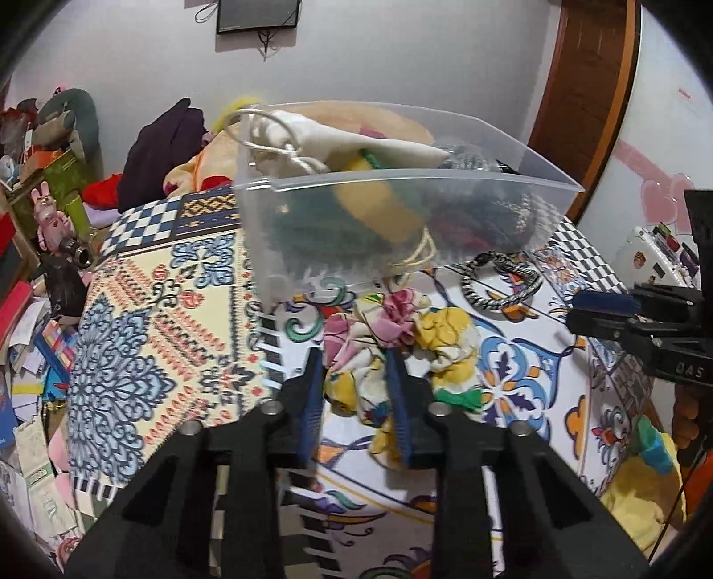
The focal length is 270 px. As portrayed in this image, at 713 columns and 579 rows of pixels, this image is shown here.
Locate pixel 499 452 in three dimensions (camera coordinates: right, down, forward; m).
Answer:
(0.041, 0.048, 0.061)

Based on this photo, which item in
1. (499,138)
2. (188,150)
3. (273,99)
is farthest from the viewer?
(273,99)

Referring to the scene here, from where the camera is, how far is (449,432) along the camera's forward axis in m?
0.065

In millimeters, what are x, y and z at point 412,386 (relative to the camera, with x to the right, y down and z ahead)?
(19, 34, 89)

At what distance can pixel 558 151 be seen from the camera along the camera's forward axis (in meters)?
1.504

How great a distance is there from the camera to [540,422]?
0.368 ft

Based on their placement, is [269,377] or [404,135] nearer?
[269,377]

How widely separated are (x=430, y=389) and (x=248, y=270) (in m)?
0.131

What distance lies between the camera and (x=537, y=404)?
0.391ft

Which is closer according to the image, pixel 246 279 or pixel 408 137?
pixel 246 279

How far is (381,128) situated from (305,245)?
0.184 meters

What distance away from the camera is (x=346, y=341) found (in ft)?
0.399

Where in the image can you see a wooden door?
[584, 89]

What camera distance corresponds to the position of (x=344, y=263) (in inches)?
5.68

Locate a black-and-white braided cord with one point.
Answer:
(499, 285)

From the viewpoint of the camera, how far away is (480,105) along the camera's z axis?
151.6 centimetres

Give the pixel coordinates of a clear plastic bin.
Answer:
[401,209]

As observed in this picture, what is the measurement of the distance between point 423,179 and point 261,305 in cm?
10.3

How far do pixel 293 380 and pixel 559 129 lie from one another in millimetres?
2419

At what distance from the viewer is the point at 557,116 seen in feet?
4.541
